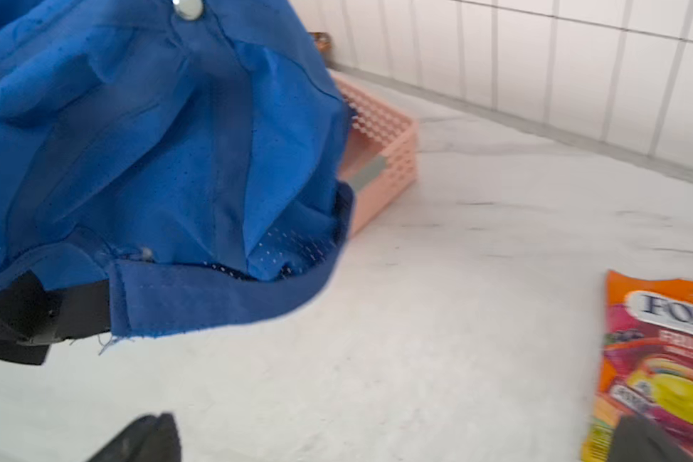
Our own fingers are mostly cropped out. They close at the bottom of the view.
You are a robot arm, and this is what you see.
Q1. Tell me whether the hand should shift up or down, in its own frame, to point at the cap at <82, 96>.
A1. up

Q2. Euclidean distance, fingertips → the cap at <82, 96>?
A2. ~0.147 meters

